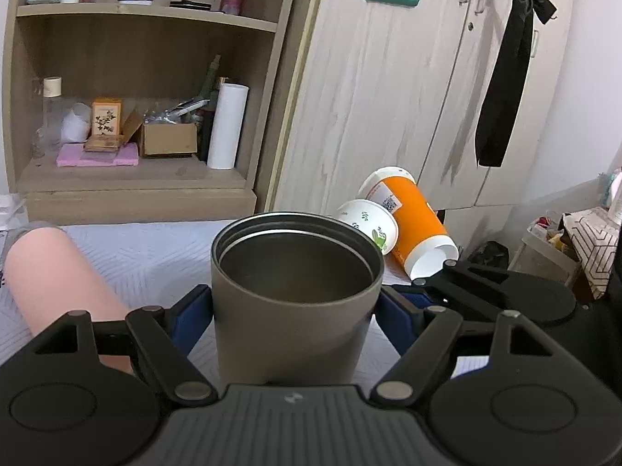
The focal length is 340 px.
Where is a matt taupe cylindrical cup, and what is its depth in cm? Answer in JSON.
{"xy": [287, 318], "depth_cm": 11.1}
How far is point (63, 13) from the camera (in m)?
0.39
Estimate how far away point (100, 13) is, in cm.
41.7
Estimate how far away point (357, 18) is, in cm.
53.6
